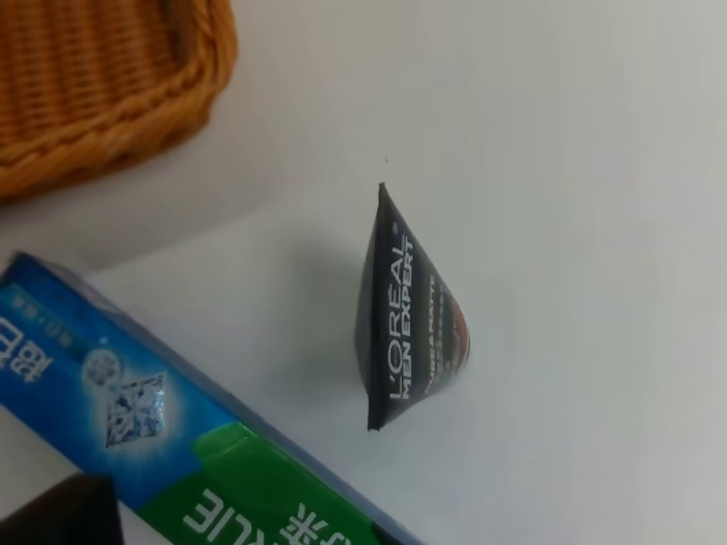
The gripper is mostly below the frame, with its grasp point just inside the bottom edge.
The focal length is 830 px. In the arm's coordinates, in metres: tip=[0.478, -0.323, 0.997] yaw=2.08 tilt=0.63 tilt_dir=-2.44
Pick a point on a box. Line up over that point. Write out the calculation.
Box: pixel (234, 525)
Spot straight below the gripper: (502, 520)
Offset right in the picture ≈ -0.106 m
Offset up in the picture ≈ -0.001 m
Picture right, in the arm's axes = (cos(yaw), sin(yaw)) = (cos(2.08), sin(2.08)) = (-0.487, 0.873)
Picture up, in the arm's axes = (-sin(yaw), cos(yaw)) = (-0.873, -0.487)
Move = offset right × picture right + offset up × picture up = -0.106 × (-0.487, 0.873) + (-0.001) × (-0.873, -0.487) = (0.052, -0.092) m
New position = tip + move = (0.478, -0.323) + (0.052, -0.092) = (0.530, -0.415) m
Length of the move = √(0.052² + (-0.092)²) = 0.106 m
Already lined up (within 0.02 m)? 0.106 ≥ 0.02, so no
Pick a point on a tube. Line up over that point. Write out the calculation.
Tube: pixel (407, 321)
Spot straight below the gripper: (502, 520)
Offset right in the picture ≈ -0.027 m
Offset up in the picture ≈ 0.066 m
Picture right, in the arm's axes = (cos(yaw), sin(yaw)) = (cos(2.08), sin(2.08)) = (-0.487, 0.873)
Picture up, in the arm's axes = (-sin(yaw), cos(yaw)) = (-0.873, -0.487)
Move = offset right × picture right + offset up × picture up = -0.027 × (-0.487, 0.873) + 0.066 × (-0.873, -0.487) = (-0.044, -0.056) m
New position = tip + move = (0.478, -0.323) + (-0.044, -0.056) = (0.434, -0.379) m
Length of the move = √((-0.044)² + (-0.056)²) = 0.071 m
Already lined up (within 0.02 m)? 0.071 ≥ 0.02, so no
